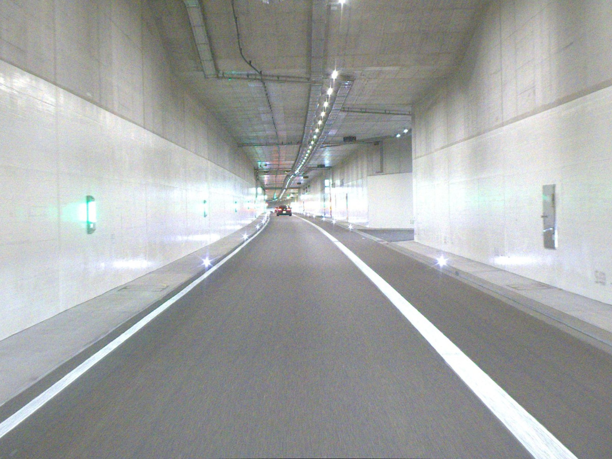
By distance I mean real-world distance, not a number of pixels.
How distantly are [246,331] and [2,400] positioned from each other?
18.4 ft

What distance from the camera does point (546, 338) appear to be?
46.5 feet

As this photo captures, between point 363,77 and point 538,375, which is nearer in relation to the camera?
point 538,375

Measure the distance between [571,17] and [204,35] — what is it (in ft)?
39.9

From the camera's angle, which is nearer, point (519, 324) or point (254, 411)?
point (254, 411)

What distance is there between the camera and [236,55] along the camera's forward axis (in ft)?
108

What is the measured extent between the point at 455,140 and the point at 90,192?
20.9 metres

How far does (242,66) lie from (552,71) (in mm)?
12595

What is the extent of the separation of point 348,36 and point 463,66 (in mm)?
5069

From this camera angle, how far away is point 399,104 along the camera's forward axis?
49407 mm

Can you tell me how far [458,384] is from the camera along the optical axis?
1077 centimetres

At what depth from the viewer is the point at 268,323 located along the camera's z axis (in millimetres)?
16061

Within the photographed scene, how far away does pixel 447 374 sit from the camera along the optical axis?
37.3 feet

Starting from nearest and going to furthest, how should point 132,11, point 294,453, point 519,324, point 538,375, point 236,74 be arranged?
1. point 294,453
2. point 538,375
3. point 519,324
4. point 132,11
5. point 236,74

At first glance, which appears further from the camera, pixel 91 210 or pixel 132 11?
pixel 132 11

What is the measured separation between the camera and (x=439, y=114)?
42663mm

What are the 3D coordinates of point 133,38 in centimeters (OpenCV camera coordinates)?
(-319, -352, 2426)

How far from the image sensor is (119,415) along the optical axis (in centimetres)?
938

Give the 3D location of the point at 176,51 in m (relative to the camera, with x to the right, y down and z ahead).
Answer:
(-3.19, -4.37, 32.29)

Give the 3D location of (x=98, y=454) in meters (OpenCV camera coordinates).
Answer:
(-1.26, 1.35, 7.94)

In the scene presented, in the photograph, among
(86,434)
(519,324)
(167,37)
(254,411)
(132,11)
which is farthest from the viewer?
(167,37)

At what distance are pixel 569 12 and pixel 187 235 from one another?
14650mm

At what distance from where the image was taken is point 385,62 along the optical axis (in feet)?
112
